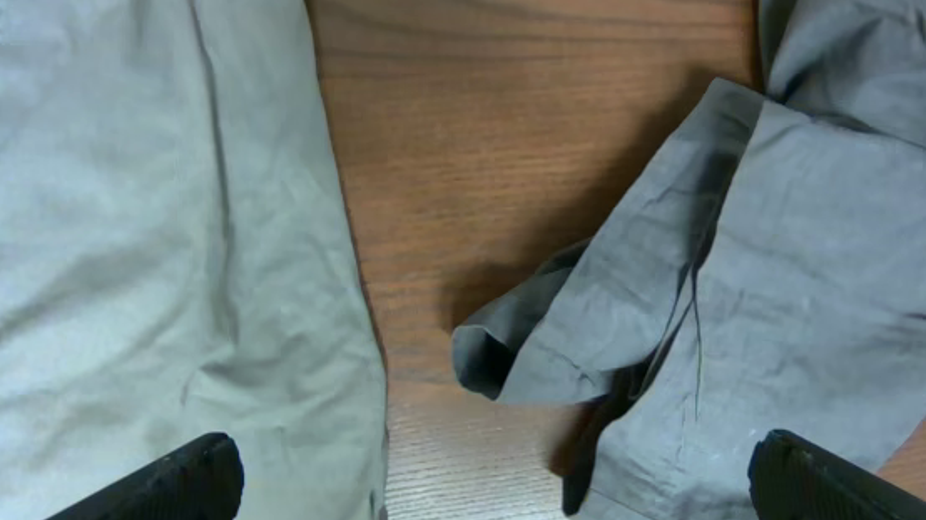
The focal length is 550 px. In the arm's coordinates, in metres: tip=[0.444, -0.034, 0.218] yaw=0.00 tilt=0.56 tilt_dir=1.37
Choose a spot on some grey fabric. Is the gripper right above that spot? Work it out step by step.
Grey fabric: pixel (779, 300)
Where the gripper would land: (452, 366)
Error right in the image ≈ 0.174 m
Error up in the image ≈ 0.037 m
Image right, in the arm's axes = (cos(yaw), sin(yaw)) = (cos(0.00), sin(0.00)) = (1.000, 0.000)
Image up, in the arm's axes = (-sin(yaw), cos(yaw)) = (0.000, 1.000)
Move = error right · image right + error up · image up = 0.174 · (1.000, 0.000) + 0.037 · (0.000, 1.000) = (0.174, 0.037) m
Target = tip + move = (0.444, -0.034) + (0.174, 0.037) = (0.618, 0.003) m
Length of the move = √(0.174² + 0.037²) = 0.178 m
Lined up (within 0.02 m)? 0.178 ≥ 0.02, so no
